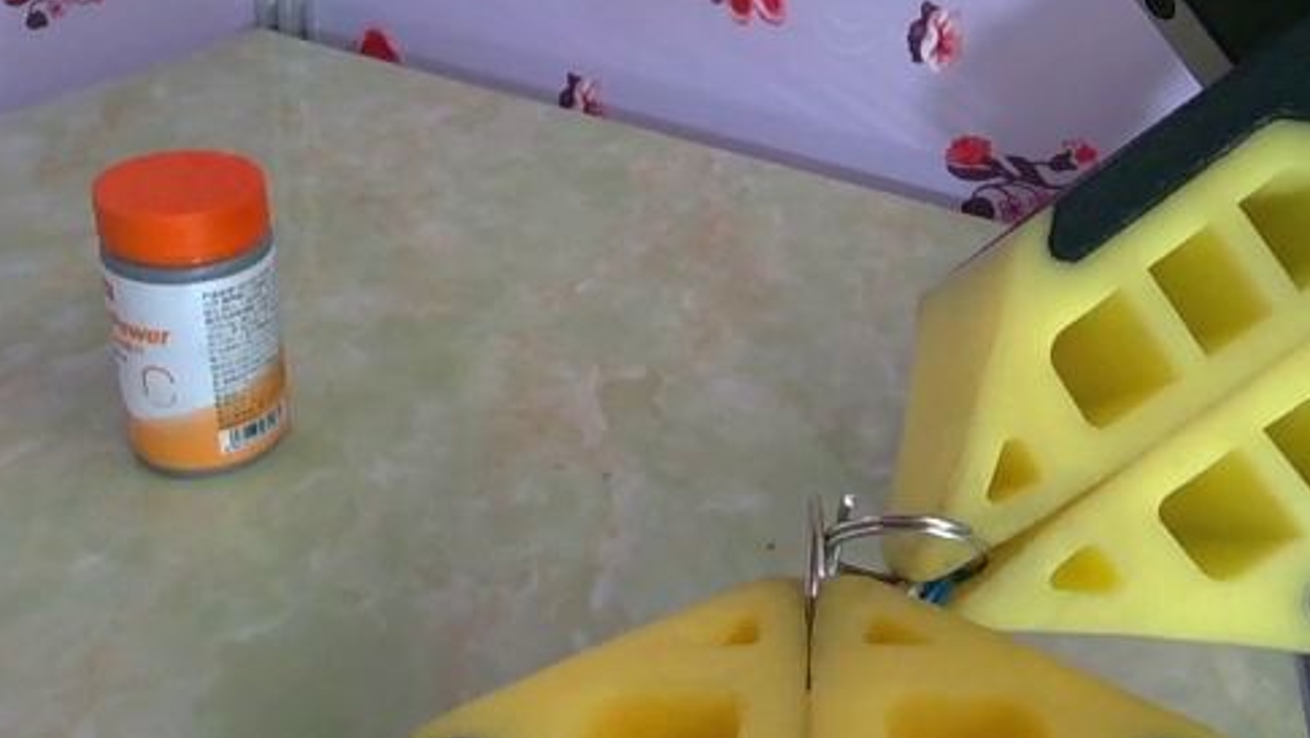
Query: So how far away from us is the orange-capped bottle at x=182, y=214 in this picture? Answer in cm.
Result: Somewhere near 33.9 cm.
